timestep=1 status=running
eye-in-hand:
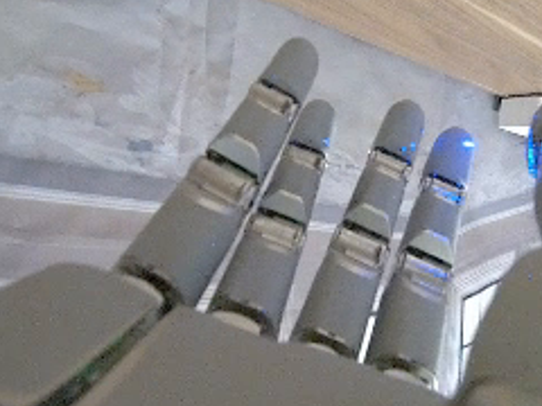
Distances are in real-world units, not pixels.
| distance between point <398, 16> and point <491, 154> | 327 mm. |
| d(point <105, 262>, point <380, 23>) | 348 mm. |
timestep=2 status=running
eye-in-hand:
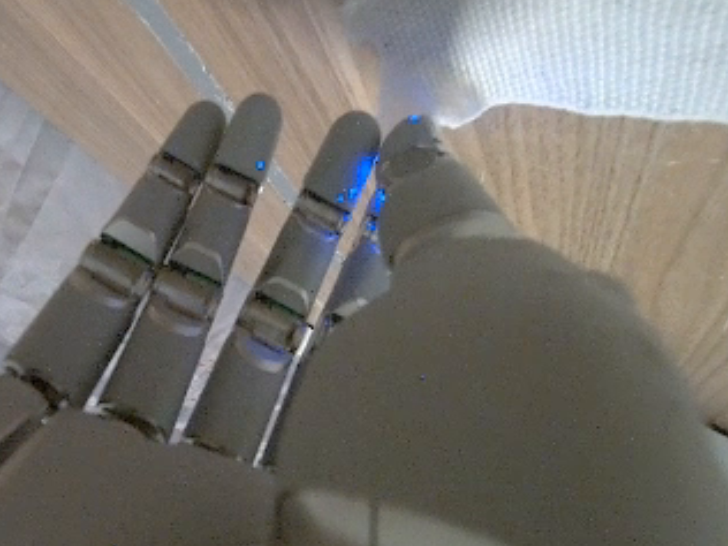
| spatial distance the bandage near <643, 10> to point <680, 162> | 46 mm. |
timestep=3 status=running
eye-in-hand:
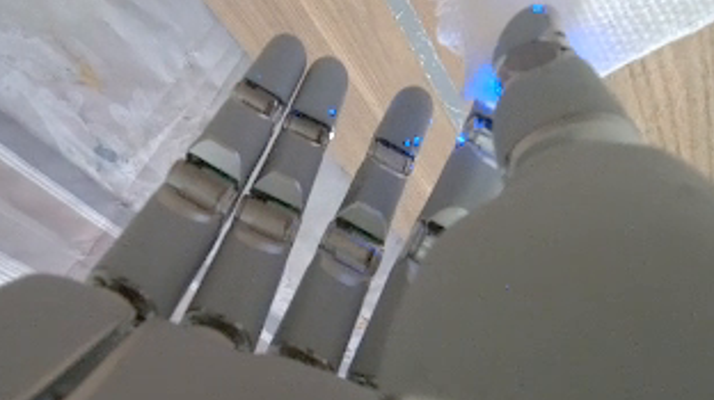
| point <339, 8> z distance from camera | 322 mm. |
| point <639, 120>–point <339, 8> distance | 178 mm. |
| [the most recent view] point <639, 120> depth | 231 mm. |
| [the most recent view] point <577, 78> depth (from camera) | 89 mm. |
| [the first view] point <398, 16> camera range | 504 mm. |
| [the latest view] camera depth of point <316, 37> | 374 mm. |
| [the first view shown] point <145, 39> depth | 466 mm. |
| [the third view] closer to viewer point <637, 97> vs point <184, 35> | Point <637, 97>. |
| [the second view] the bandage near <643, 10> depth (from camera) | 115 mm. |
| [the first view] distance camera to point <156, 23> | 471 mm. |
